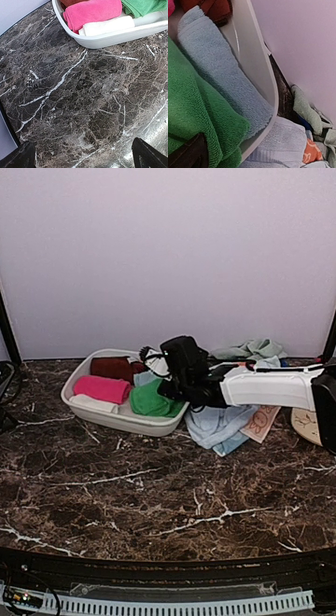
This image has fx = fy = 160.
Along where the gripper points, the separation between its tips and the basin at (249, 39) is 7 inches.
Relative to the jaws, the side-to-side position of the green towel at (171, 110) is 3 inches to the left.
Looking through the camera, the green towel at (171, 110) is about 4 inches away.
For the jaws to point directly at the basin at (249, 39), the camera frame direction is up.
